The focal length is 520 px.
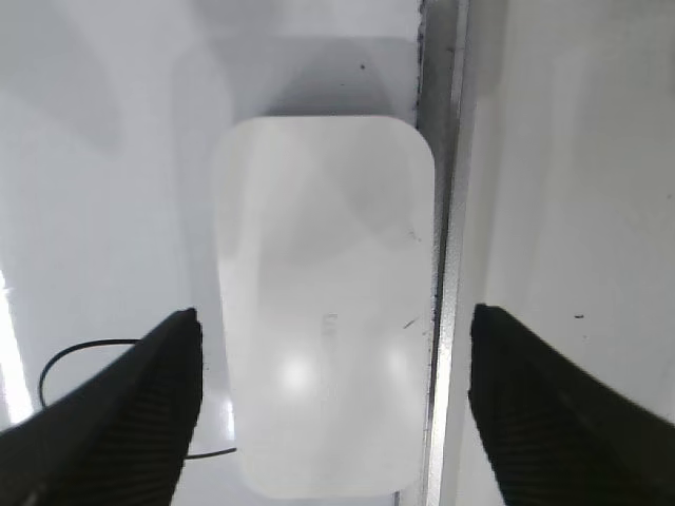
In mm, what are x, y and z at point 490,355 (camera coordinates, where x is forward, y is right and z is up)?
(104, 30, -24)

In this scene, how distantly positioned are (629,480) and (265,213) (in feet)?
0.391

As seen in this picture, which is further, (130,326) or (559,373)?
(130,326)

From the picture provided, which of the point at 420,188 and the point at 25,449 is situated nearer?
the point at 25,449

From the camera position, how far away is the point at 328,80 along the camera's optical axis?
0.557 ft

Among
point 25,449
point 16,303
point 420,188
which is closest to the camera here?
point 25,449

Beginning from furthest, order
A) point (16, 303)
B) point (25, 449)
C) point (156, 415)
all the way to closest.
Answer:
point (16, 303) → point (156, 415) → point (25, 449)

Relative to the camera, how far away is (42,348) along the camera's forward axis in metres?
0.203

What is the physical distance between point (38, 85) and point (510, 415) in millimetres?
167

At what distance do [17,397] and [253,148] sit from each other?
5.94 inches

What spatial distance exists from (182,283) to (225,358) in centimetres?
3.7

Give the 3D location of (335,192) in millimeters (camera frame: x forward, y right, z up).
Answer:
(158, -1, 13)

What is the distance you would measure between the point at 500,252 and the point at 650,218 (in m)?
0.057

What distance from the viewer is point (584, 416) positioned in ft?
0.236

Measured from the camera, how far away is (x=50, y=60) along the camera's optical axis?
164 mm

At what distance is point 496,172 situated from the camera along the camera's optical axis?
0.186m

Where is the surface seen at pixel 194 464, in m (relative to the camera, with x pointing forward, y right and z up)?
(0.228, -0.064, -0.101)

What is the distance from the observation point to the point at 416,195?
0.525 ft

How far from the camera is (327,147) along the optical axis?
0.155 metres

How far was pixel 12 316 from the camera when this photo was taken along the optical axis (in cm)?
19.7

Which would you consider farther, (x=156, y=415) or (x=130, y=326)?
(x=130, y=326)

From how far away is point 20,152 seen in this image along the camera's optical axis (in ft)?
0.571
